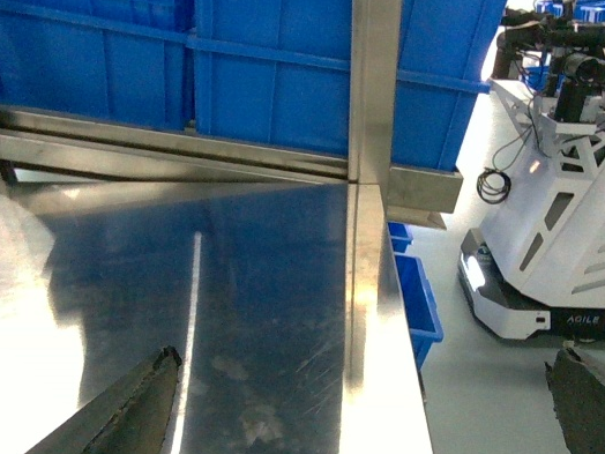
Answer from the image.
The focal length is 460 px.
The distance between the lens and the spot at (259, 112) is 30.7 in.
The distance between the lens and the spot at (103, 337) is 16.4 in.
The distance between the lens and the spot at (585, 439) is 3.3 in.
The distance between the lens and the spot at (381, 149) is 27.8 in.
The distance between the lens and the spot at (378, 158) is 28.1 in.
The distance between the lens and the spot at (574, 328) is 61.0 in.
